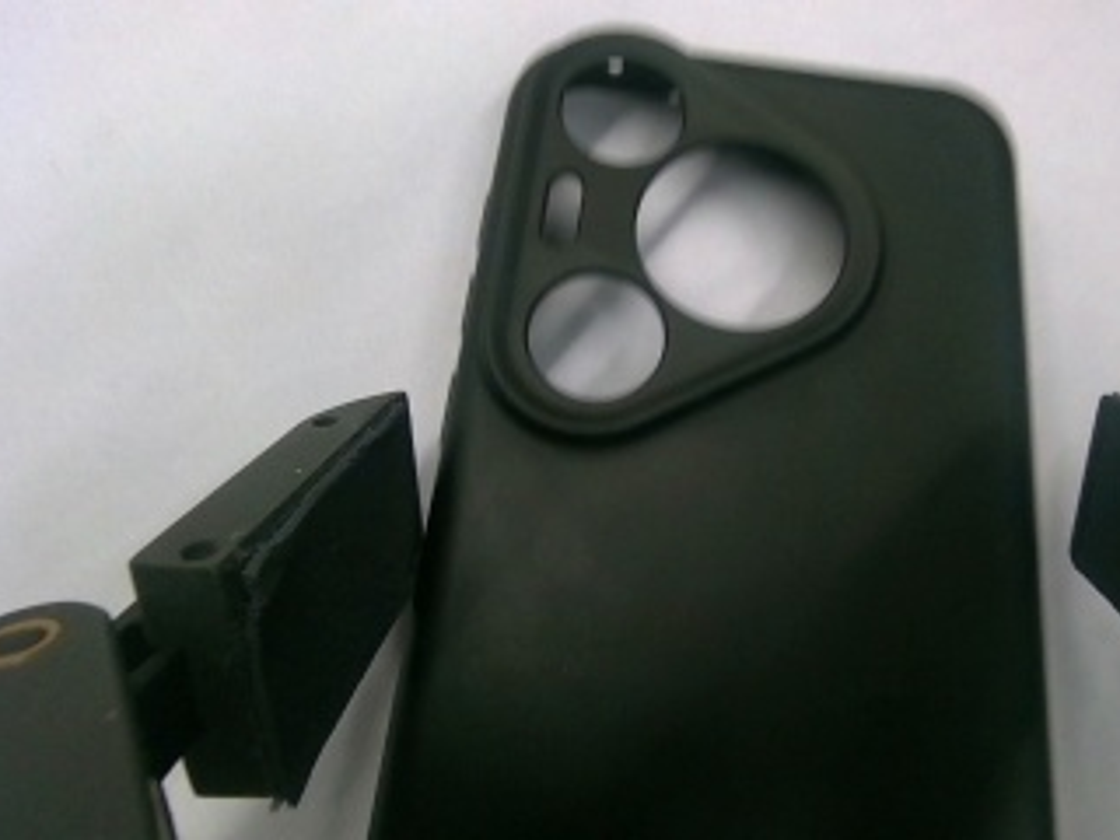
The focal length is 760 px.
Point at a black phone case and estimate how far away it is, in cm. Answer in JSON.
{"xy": [726, 649], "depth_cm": 9.0}
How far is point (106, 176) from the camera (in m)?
0.115
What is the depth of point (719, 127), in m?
0.110
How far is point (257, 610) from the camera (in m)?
0.059
